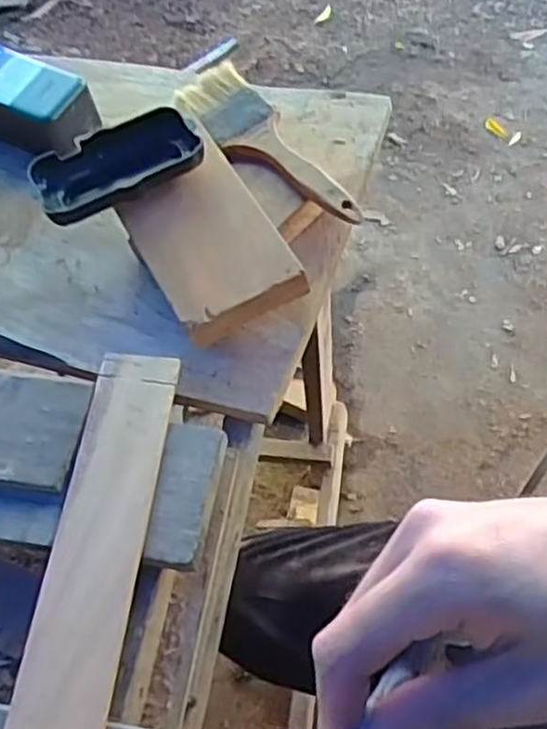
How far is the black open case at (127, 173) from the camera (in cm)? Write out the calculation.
Edges: (39, 199), (193, 129)
Real size across the view ≈ 11.1 cm
Apparent size = sqrt((193 - 39)^2 + (199 - 129)^2) = 169 px
Focal length ≈ 740 px
Depth = focal length * real size / apparent size = 740 * 11.1 / 169 = 48.6 cm
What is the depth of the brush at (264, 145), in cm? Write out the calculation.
Edges: (208, 68), (353, 225)
Real size across the view ≈ 15.7 cm
Apparent size = sqrt((353 - 208)^2 + (225 - 68)^2) = 214 px
Depth = focal length * real size / apparent size = 740 * 15.7 / 214 = 54.3 cm
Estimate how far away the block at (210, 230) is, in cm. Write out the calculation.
Edges: (184, 116), (304, 294)
Real size across the view ≈ 14.2 cm
Apparent size = sqrt((304 - 184)^2 + (294 - 116)^2) = 215 px
Depth = focal length * real size / apparent size = 740 * 14.2 / 215 = 48.9 cm
